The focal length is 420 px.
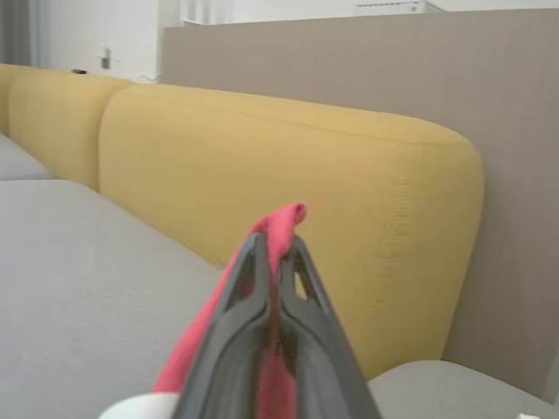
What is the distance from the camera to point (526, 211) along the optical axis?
756 mm

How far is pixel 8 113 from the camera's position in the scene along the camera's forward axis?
2124mm

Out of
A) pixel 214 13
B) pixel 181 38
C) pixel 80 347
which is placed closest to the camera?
pixel 80 347

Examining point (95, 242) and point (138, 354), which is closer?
point (138, 354)

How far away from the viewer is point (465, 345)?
2.790 ft

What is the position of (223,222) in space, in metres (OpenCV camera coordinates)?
(-0.116, 0.028, 0.883)

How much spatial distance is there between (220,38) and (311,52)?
408 mm

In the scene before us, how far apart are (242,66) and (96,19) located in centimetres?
116.6

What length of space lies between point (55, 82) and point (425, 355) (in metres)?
1.643

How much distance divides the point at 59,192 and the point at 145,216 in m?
0.245

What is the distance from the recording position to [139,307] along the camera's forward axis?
0.607 metres

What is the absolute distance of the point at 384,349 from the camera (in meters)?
0.676

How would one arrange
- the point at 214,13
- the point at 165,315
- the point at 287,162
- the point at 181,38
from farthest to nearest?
1. the point at 214,13
2. the point at 181,38
3. the point at 287,162
4. the point at 165,315

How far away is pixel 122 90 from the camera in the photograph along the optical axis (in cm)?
134.3

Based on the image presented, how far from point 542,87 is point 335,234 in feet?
1.452

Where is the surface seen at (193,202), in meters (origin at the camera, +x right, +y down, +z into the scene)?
(-0.196, -0.016, 0.966)

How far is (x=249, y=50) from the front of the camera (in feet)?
4.130

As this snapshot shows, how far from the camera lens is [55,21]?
8.042ft

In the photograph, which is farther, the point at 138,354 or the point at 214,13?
the point at 214,13

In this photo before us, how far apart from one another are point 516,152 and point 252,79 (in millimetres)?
769

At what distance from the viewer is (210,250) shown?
0.923 metres

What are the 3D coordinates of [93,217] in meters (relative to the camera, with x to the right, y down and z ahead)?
(-0.434, 0.019, 0.972)

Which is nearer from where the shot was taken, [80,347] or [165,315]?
[80,347]
